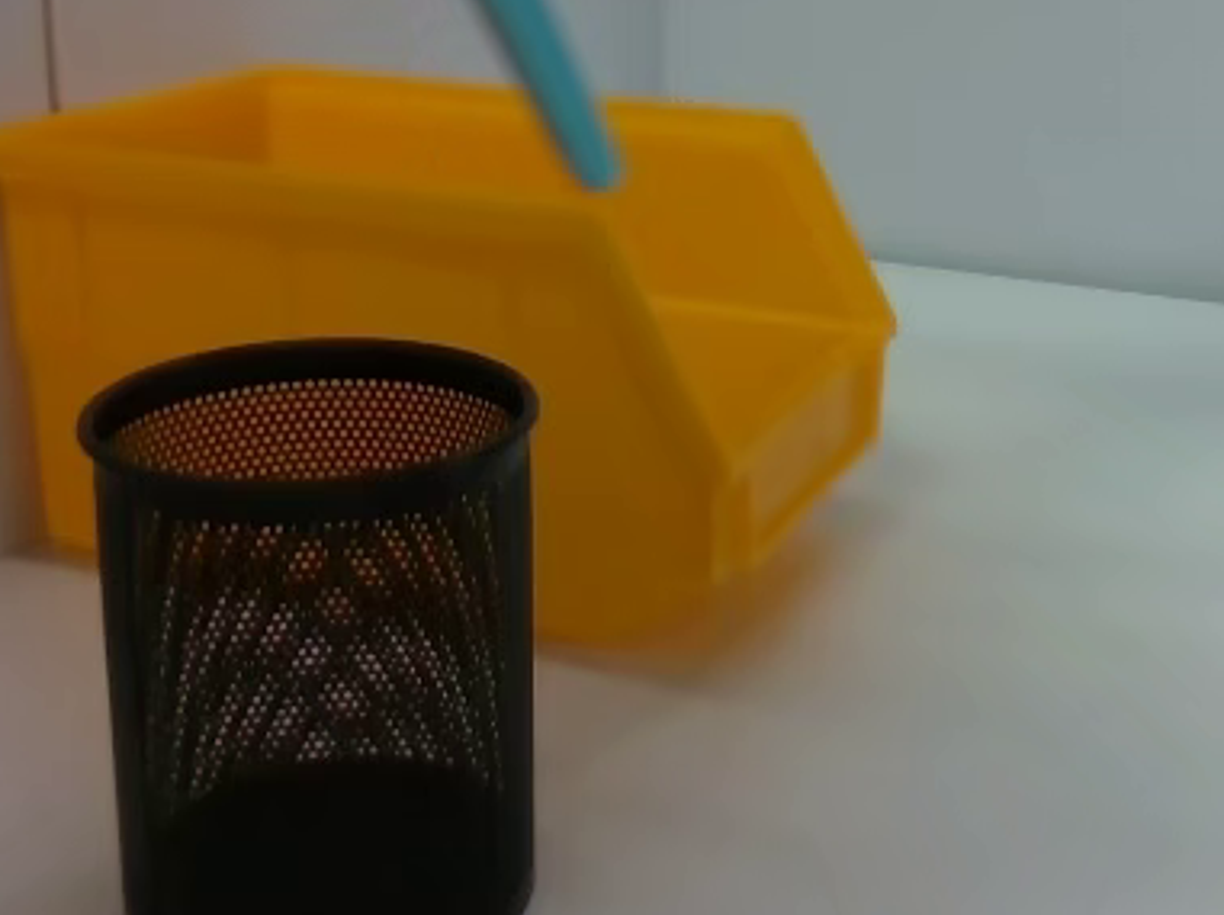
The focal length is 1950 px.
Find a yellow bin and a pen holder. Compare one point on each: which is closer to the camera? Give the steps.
Yellow bin: pixel (695, 319), depth ≈ 58.9 cm
Pen holder: pixel (316, 569), depth ≈ 33.5 cm
Comparison: 33.5 < 58.9
Closer: pen holder
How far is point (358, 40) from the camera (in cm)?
68.2
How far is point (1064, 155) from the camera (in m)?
0.866
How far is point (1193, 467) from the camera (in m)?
0.648
